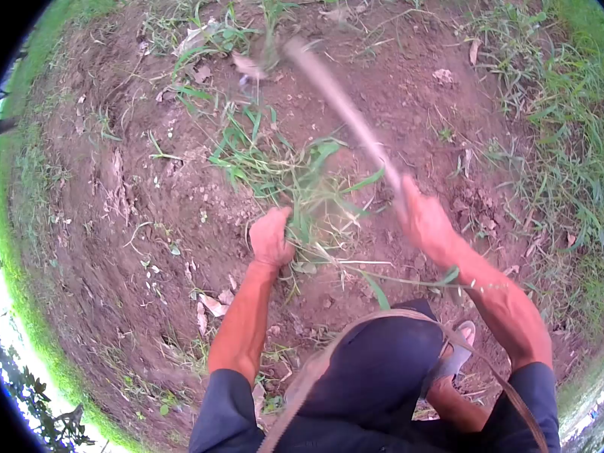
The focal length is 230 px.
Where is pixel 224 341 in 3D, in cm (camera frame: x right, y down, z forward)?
(-12.2, 17.3, 31.1)

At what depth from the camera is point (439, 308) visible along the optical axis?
0.50 meters

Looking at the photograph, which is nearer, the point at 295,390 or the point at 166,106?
the point at 166,106

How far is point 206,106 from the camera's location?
46.1 centimetres

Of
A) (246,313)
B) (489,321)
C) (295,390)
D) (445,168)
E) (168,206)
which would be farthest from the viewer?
(295,390)

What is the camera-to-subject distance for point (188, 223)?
1.601 feet

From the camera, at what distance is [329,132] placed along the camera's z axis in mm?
455

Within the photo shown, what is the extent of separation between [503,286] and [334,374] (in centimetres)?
29.4

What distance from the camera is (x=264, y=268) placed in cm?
44.7

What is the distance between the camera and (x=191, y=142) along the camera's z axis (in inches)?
17.89

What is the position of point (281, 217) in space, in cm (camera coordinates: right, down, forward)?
(-3.8, -1.7, 42.3)

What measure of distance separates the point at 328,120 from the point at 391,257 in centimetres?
32.8

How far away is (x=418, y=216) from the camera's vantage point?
1.062 ft

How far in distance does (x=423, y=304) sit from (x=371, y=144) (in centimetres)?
29.7

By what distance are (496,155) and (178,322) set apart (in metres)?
1.04

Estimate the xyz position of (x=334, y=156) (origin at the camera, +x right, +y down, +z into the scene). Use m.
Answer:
(0.065, -0.145, 0.465)

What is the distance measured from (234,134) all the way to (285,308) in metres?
0.42

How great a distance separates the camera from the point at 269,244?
0.43 metres

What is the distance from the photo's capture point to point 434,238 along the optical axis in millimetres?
307

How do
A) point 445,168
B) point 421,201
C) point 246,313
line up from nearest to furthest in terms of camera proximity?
point 421,201 < point 246,313 < point 445,168

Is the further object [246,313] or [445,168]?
[445,168]

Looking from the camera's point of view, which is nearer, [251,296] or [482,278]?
[482,278]

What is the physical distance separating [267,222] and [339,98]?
0.919 feet
